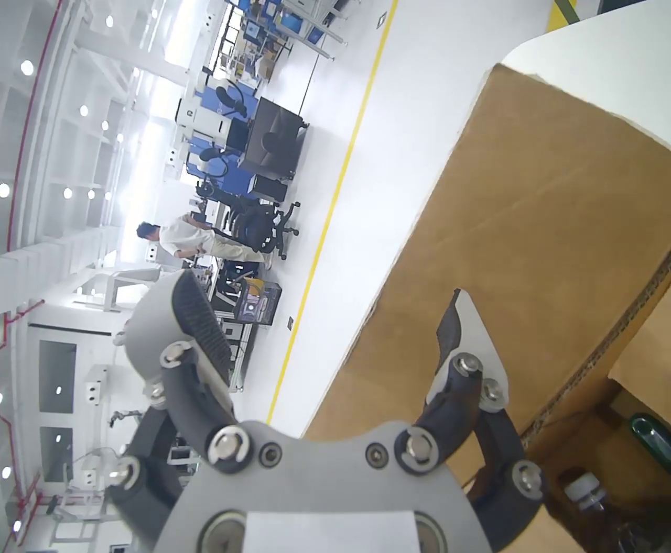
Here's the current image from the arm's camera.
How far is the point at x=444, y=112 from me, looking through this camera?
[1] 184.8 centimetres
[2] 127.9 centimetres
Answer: 2
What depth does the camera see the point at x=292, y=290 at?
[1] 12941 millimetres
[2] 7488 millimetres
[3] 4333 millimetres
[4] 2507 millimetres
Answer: 4
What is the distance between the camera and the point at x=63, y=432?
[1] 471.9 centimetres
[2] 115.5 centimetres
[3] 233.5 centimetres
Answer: 1
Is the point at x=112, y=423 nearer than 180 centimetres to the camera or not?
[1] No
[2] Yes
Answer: 1
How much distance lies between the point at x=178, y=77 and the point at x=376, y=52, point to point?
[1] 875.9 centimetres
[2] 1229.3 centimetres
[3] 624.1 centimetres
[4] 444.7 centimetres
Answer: 4
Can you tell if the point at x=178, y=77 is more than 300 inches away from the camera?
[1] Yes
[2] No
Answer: 2
